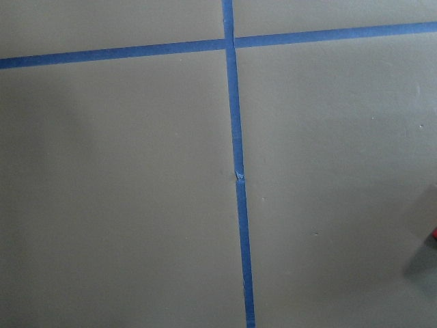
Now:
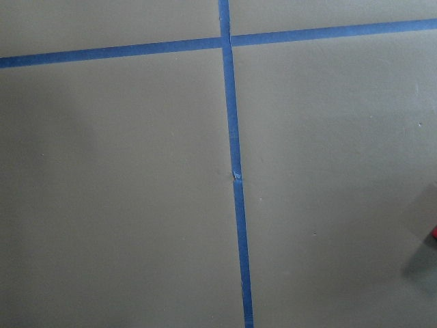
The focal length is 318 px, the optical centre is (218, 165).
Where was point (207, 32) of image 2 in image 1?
[211, 34]
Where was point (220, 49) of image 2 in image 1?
[224, 51]
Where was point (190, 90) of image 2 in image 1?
[194, 91]
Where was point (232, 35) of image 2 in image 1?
[236, 36]
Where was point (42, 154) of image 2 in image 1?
[47, 154]
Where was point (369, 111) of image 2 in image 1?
[371, 113]
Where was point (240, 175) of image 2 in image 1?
[242, 176]
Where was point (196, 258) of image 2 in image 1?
[198, 257]
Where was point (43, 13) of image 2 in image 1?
[49, 14]
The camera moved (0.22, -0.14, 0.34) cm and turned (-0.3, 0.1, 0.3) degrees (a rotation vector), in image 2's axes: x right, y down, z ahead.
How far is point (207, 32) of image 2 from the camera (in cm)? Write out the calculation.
In image 1: (211, 34)
Lens distortion: small
With the camera's turn undone = (211, 34) rotated by (0.3, -0.1, -0.3) degrees = (210, 32)
Disparity in x = 210 - 207 = 3 px, too small to triangulate
Estimated depth ≈ 30.7 cm
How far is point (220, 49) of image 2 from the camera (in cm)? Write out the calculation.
In image 1: (224, 51)
Lens distortion: small
With the camera's turn undone = (224, 51) rotated by (0.3, -0.1, -0.3) degrees = (223, 49)
Disparity in x = 223 - 220 = 3 px, too small to triangulate
Estimated depth ≈ 30.9 cm
